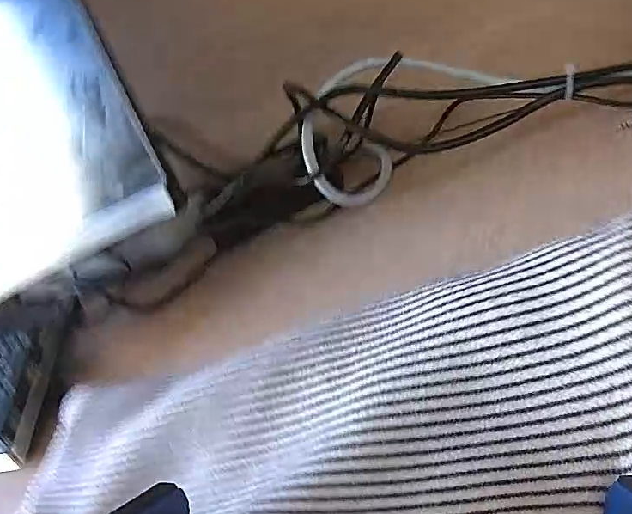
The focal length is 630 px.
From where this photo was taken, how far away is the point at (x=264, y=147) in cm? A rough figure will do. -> 53 cm
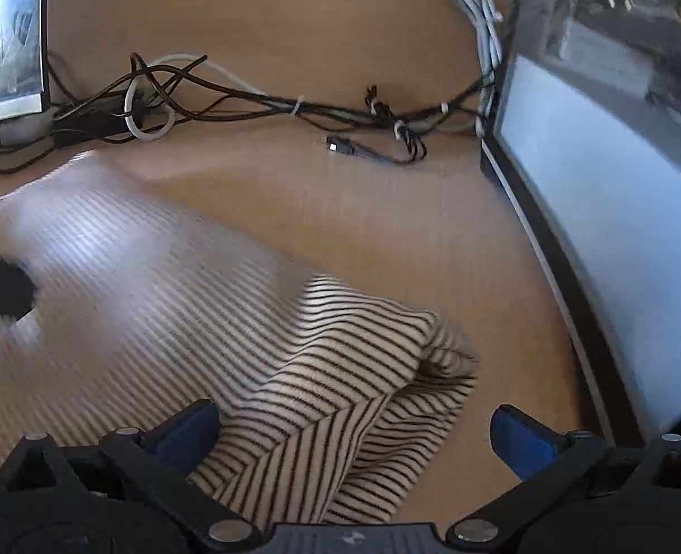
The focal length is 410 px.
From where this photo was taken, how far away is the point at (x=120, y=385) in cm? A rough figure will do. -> 12 cm
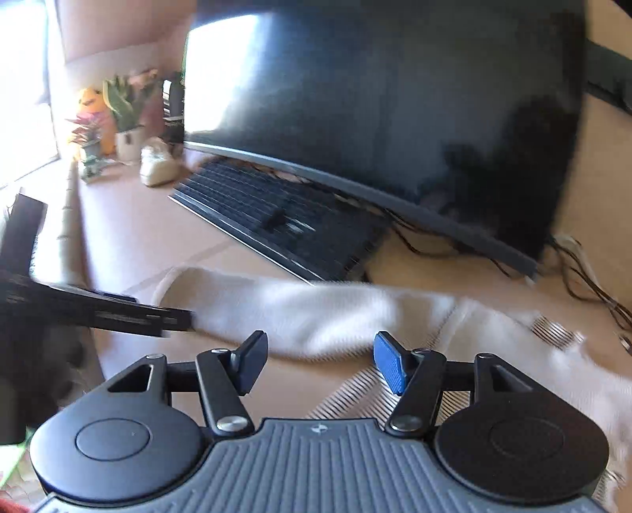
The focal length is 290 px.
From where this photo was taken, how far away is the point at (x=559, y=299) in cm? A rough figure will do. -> 32 cm
